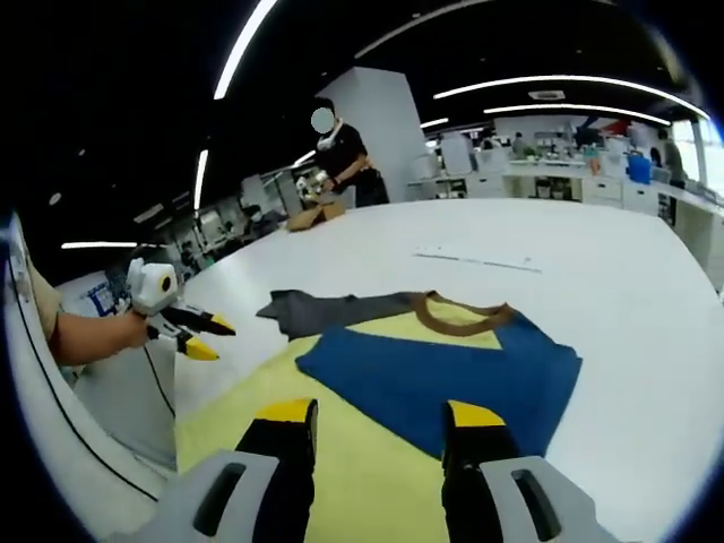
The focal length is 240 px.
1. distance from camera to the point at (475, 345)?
approx. 9.4 inches
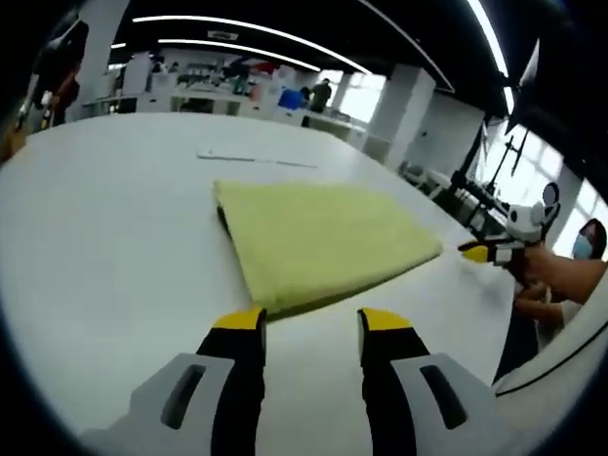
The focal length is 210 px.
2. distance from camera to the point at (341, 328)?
approx. 6.6 inches
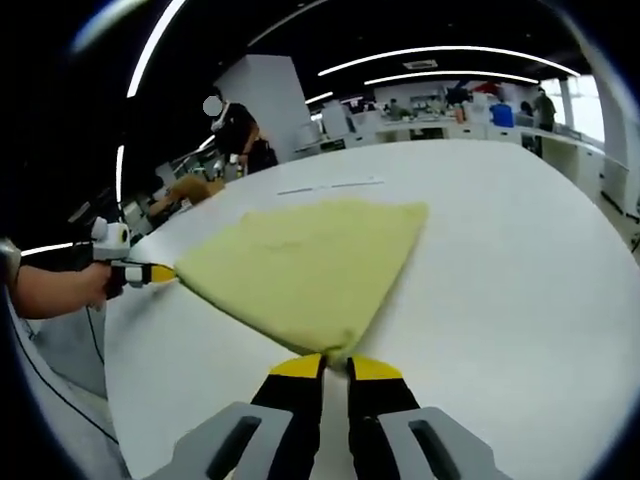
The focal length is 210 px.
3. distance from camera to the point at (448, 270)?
approx. 5.8 inches
